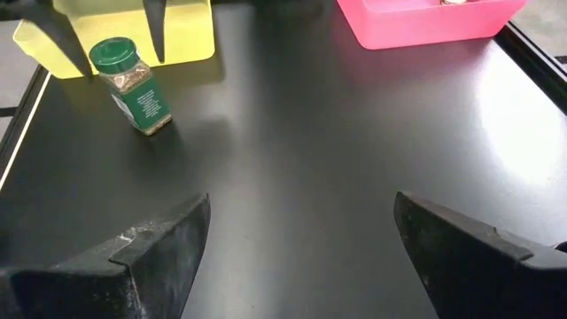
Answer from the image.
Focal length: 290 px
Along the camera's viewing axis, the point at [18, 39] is 14 in out.
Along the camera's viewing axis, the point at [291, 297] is 10 in out.
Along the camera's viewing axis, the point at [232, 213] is 12 in out.
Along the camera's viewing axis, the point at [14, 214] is 12 in out.
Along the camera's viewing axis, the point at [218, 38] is 19 in out.
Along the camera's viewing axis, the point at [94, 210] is 12 in out.
